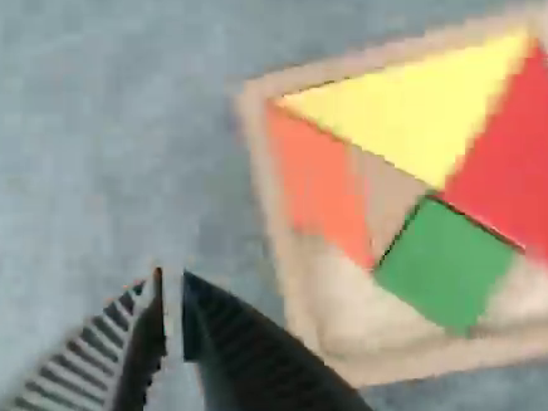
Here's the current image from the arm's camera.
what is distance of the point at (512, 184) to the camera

Approx. 7.5 inches.

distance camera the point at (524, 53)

Approx. 7.5 inches.

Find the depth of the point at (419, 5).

Approx. 7.9 inches.

